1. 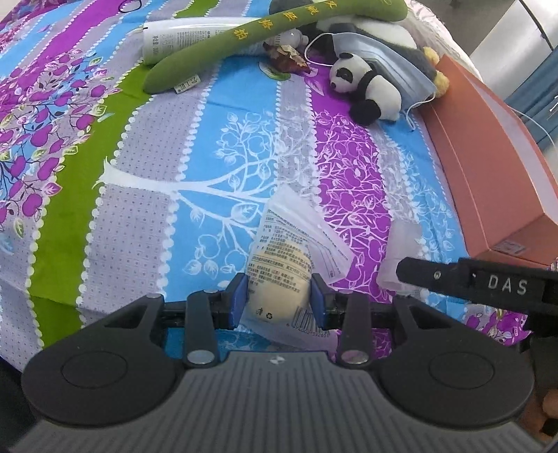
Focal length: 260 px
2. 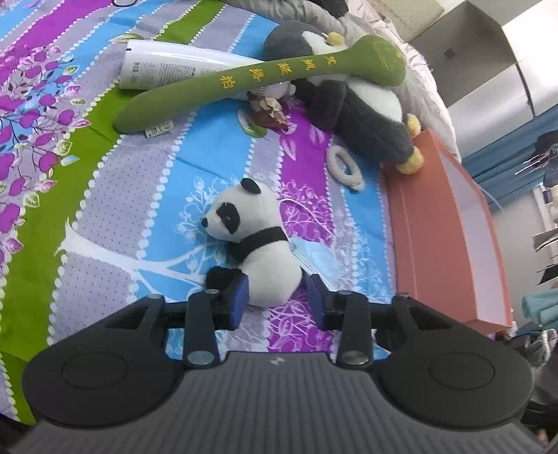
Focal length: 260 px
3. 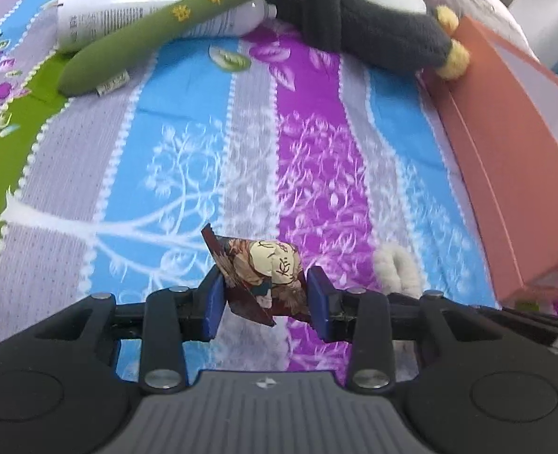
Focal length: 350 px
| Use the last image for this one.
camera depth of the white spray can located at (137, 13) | 258 mm |
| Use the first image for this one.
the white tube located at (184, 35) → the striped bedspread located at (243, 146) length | 169 mm |
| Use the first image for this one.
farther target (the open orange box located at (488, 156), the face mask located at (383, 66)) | the face mask |
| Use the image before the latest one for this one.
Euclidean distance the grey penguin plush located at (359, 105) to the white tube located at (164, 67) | 269 mm |
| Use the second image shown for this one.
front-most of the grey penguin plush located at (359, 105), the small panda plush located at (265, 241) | the small panda plush |
